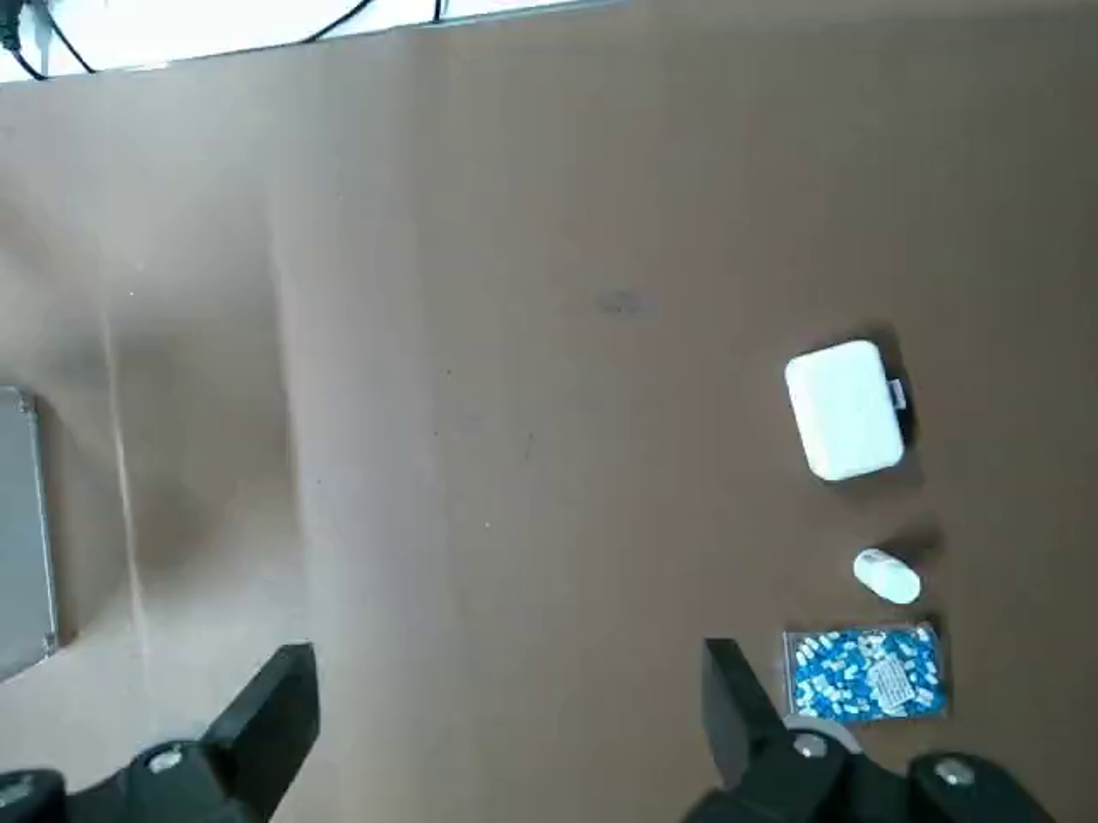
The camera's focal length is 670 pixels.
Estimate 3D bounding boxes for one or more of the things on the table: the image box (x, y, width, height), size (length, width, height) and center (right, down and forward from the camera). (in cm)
white cylinder: [853, 549, 68, 56], [3.2, 3.0, 6.0], [28.0, 13.6, 55.1] cm
white plastic box: [786, 339, 118, 143], [10.7, 8.4, 3.3], [25.0, -0.1, 56.2] cm

